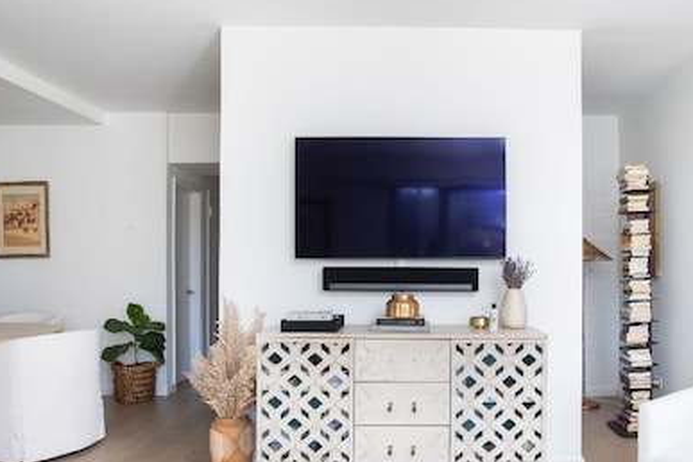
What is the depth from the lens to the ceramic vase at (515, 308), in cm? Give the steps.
Edge pixels: (514, 287), (513, 329)
Actual size across the line of sight ~ 21.4 cm
Apparent size = sqrt((514 - 513)**2 + (329 - 287)**2) = 42 px
Focal length ~ 590 px
Depth = focal length * actual size / apparent size = 590 * 21.4 / 42 = 300.6 cm
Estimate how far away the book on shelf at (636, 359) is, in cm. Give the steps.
Edge pixels: (619, 359), (652, 358)
Actual size across the line of sight ~ 22.4 cm
Apparent size = sqrt((652 - 619)**2 + (359 - 358)**2) = 33 px
Depth = focal length * actual size / apparent size = 590 * 22.4 / 33 = 400.5 cm
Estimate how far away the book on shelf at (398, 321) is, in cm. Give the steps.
Edge pixels: (375, 321), (427, 322)
Actual size across the line of sight ~ 25.9 cm
Apparent size = sqrt((427 - 375)**2 + (322 - 321)**2) = 52 px
Depth = focal length * actual size / apparent size = 590 * 25.9 / 52 = 293.9 cm
